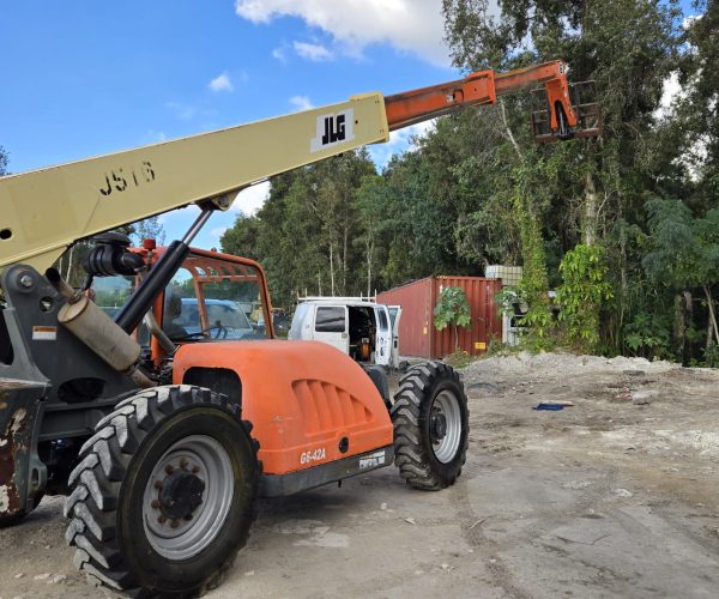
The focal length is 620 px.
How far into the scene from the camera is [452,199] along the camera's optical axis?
31562mm

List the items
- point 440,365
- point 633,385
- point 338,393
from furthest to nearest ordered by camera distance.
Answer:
point 633,385 > point 440,365 > point 338,393

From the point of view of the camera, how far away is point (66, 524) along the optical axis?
4.81 meters

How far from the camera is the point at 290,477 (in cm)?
409

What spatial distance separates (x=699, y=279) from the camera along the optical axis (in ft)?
57.1

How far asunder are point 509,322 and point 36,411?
18.5 m

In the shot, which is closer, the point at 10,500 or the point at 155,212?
the point at 10,500

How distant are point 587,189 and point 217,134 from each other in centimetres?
1854

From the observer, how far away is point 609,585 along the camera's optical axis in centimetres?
377

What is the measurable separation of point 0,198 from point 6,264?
35 centimetres

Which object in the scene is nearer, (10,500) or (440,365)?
(10,500)

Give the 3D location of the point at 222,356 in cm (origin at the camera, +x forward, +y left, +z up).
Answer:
(426, 94, -39)

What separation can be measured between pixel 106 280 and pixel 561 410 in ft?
29.1

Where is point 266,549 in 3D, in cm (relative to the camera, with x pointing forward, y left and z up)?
(431, 64, -173)

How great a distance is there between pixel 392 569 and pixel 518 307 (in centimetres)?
1731

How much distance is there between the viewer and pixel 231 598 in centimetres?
352

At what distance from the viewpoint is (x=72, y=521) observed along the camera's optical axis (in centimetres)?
313

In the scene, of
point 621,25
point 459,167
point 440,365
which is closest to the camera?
point 440,365

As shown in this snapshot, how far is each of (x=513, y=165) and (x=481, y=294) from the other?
4.83 m

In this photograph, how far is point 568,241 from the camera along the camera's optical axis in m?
24.3

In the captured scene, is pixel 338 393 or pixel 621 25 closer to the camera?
pixel 338 393

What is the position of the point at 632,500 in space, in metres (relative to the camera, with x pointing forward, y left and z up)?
(5.68, -2.48, -1.83)

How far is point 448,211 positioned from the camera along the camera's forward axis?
3250 cm
